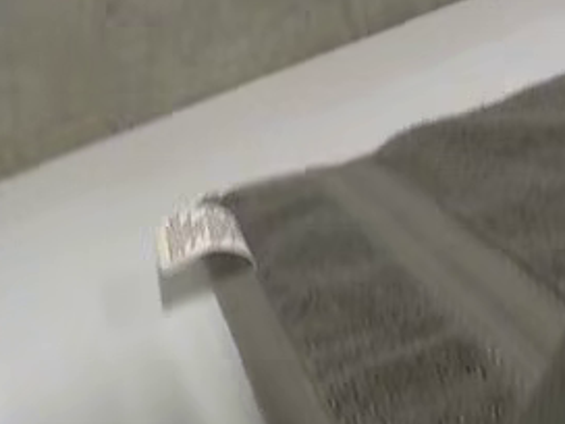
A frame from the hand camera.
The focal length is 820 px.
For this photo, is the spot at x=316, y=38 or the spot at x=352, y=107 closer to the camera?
the spot at x=352, y=107
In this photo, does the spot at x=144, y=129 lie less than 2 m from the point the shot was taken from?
yes
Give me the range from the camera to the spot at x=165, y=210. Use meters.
0.483 m
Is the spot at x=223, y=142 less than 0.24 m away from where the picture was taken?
no
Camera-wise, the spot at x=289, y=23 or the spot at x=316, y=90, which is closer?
the spot at x=316, y=90
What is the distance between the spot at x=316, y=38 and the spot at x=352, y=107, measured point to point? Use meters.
0.201 m
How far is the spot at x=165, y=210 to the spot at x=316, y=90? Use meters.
0.194 m
